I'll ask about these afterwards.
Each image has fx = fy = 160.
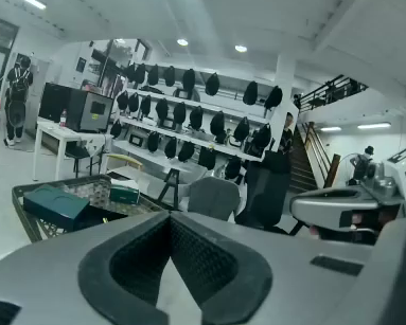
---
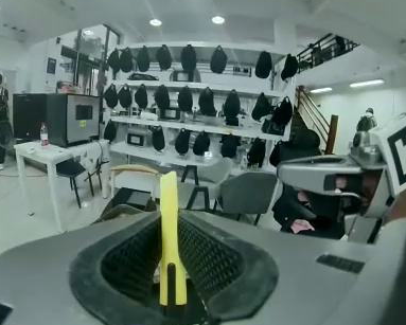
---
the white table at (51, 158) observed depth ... 0.8 metres
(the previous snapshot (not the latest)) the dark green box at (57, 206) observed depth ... 0.5 metres
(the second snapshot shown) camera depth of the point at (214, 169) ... 1.6 metres
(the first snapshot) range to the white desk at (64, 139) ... 1.1 metres
